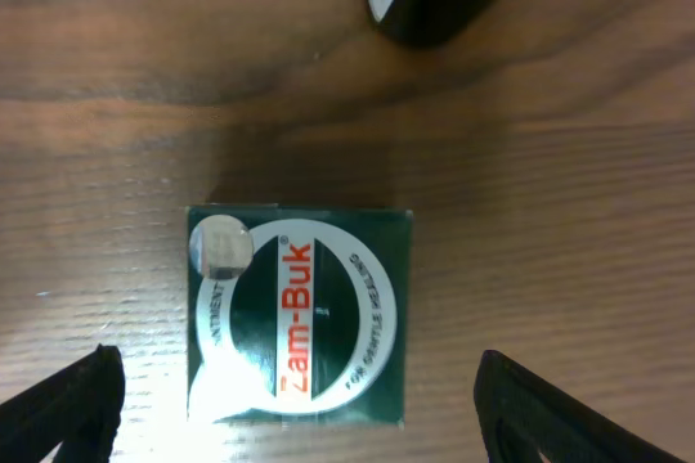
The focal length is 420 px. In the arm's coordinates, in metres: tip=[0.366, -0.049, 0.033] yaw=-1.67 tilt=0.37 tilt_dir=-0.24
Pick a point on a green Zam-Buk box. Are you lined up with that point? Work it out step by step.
Green Zam-Buk box: at (297, 270)
Where the gripper would land: (294, 349)
Error right in the image ≈ 0.001 m
Error up in the image ≈ 0.022 m
Image right, in the arm's axes = (cos(yaw), sin(yaw)) = (cos(-1.67), sin(-1.67)) = (-0.099, -0.995)
Image up, in the arm's axes = (-sin(yaw), cos(yaw)) = (0.995, -0.099)
Move = error right · image right + error up · image up = 0.001 · (-0.099, -0.995) + 0.022 · (0.995, -0.099) = (0.022, -0.003) m
Target = tip + move = (0.366, -0.049) + (0.022, -0.003) = (0.388, -0.052) m
Distance to move = √(0.022² + (-0.003)²) = 0.022 m
Lined up (within 0.02 m)? 0.022 ≥ 0.02, so no
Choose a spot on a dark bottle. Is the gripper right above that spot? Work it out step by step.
Dark bottle: at (421, 23)
Where the gripper would land: (294, 349)
Error right in the image ≈ 0.041 m
Error up in the image ≈ 0.099 m
Image right, in the arm's axes = (cos(yaw), sin(yaw)) = (cos(-1.67), sin(-1.67)) = (-0.099, -0.995)
Image up, in the arm's axes = (-sin(yaw), cos(yaw)) = (0.995, -0.099)
Move = error right · image right + error up · image up = 0.041 · (-0.099, -0.995) + 0.099 · (0.995, -0.099) = (0.094, -0.051) m
Target = tip + move = (0.366, -0.049) + (0.094, -0.051) = (0.460, -0.100) m
Distance to move = √(0.094² + (-0.051)²) = 0.107 m
Lined up (within 0.02 m)? 0.107 ≥ 0.02, so no
